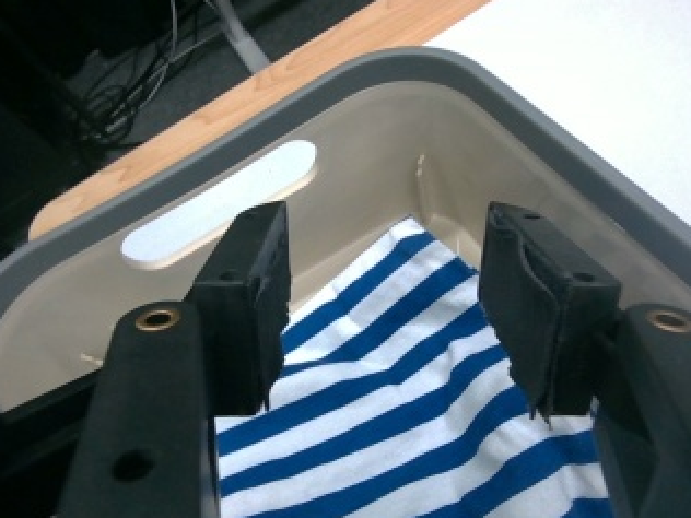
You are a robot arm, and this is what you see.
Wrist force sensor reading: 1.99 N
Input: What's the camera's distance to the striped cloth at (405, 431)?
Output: around 16.8 cm
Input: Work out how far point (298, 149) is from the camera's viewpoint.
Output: around 28.5 cm
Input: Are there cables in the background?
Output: Yes, some cables are visible on the floor in the background.
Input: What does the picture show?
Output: A black two-fingered gripper is positioned over a plastic bin holding a blue and white striped cloth, with a wood-edged table underneath.
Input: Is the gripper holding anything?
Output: No, there is nothing between the gripper's fingers.
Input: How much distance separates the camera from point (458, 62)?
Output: around 15.6 cm
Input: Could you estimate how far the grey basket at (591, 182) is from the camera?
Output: around 12.5 cm
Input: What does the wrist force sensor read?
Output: The wrist force sensor reads 1.99 N.
